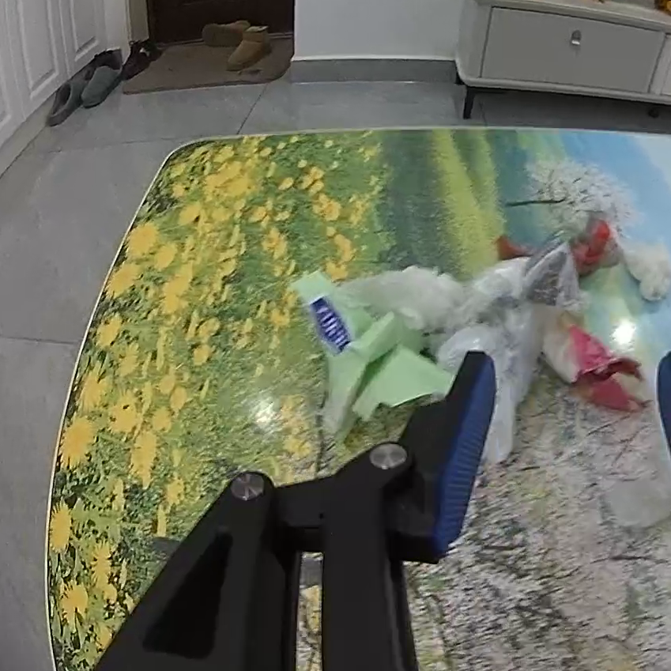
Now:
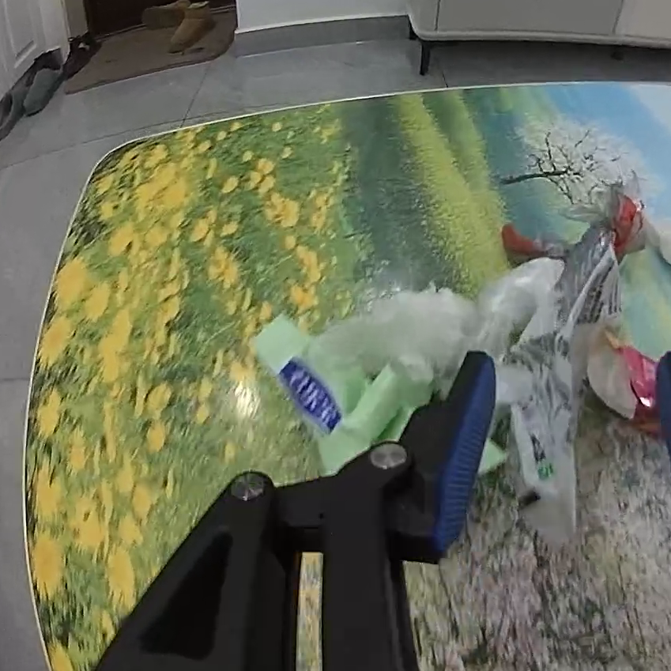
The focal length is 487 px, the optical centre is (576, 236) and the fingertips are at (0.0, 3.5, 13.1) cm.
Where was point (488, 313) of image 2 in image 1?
[472, 292]
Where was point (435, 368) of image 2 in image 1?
[426, 322]
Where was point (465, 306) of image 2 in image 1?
[455, 285]
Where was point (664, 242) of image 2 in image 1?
[630, 259]
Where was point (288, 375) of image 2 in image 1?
[316, 308]
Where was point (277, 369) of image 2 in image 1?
[309, 304]
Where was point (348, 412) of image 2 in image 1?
[356, 338]
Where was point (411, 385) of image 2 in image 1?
[406, 330]
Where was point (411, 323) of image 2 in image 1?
[413, 288]
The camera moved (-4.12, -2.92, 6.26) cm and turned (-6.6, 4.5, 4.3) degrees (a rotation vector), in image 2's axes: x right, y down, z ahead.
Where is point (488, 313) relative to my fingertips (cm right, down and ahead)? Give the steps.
In image 1: (472, 292)
Lens distortion: small
Without the rotation = (472, 292) rotated by (6.6, -4.5, -4.3) degrees = (435, 245)
Parallax in y = 245 - 313 = -68 px
Pixels from centre = 245 - 236 = 9 px
Depth = (focal length · move down - pixels from centre · move ahead) / parallax = (487 · (-2.92) - 9 · 6.26) / (-68) = (-1422.04 - 56.34) / (-68) = -1478.38 / (-68) = 21.7 cm
Right of the camera ≈ -4.1 cm
Down from the camera ≈ 3.5 cm
From the fingertips = (right, down, depth) - fingertips = (-4.1, 3.5, 21.7) - (0.0, 3.5, 13.1) = (-4.1, 0.0, 8.6) cm
Between the fingers? no
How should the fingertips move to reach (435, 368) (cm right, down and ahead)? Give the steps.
In image 1: (426, 322)
Lens distortion: small
Without the rotation = (426, 322) rotated by (6.6, -4.5, -4.3) degrees = (391, 279)
Parallax in y = 279 - 368 = -89 px
Pixels from centre = 279 - 236 = 43 px
Depth = (focal length · move down - pixels from centre · move ahead) / parallax = (487 · (-2.92) - 43 · 6.26) / (-89) = (-1422.04 - 269.18) / (-89) = -1691.22 / (-89) = 19.0 cm
Right of the camera ≈ -5.9 cm
Down from the camera ≈ 5.4 cm
From the fingertips = (right, down, depth) - fingertips = (-5.9, 5.4, 19.0) - (0.0, 3.5, 13.1) = (-5.9, 1.9, 5.9) cm
Between the fingers? no
